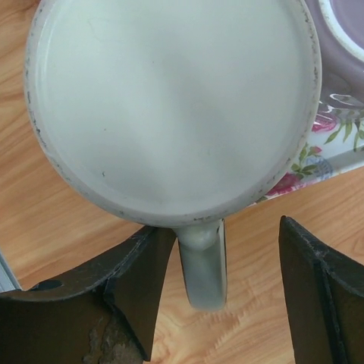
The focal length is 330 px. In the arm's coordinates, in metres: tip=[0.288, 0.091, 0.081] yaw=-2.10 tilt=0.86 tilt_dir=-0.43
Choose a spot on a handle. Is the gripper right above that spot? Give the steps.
Handle: at (202, 265)
Going straight down, the gripper lands at: (223, 223)
Gap right in the picture: about -0.005 m
Gap up in the picture: about -0.013 m
Picture right, in the arm's axes = (cos(yaw), sin(yaw)) = (cos(-2.10), sin(-2.10)) = (-0.505, -0.863)
Picture up, in the arm's axes = (-sin(yaw), cos(yaw)) = (0.863, -0.505)
Move = gap right * picture right + gap up * picture up = -0.005 * (-0.505, -0.863) + (-0.013) * (0.863, -0.505) = (-0.009, 0.011) m
Goal = tip + move = (0.288, 0.091) + (-0.009, 0.011) = (0.279, 0.102) m
Distance to move = sqrt((-0.009)^2 + 0.011^2) = 0.014 m
Lined up (within 0.02 m)? 0.014 < 0.02, so yes
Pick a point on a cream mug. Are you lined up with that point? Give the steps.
Cream mug: at (173, 106)
Going straight down, the gripper lands at: (223, 223)
Gap right in the picture: about -0.012 m
Gap up in the picture: about 0.045 m
Picture right, in the arm's axes = (cos(yaw), sin(yaw)) = (cos(-2.10), sin(-2.10)) = (-0.505, -0.863)
Picture up, in the arm's axes = (-sin(yaw), cos(yaw)) = (0.863, -0.505)
Move = gap right * picture right + gap up * picture up = -0.012 * (-0.505, -0.863) + 0.045 * (0.863, -0.505) = (0.045, -0.012) m
Goal = tip + move = (0.288, 0.091) + (0.045, -0.012) = (0.333, 0.079) m
Distance to move = sqrt(0.045^2 + (-0.012)^2) = 0.047 m
Lined up (within 0.02 m)? 0.047 >= 0.02, so no
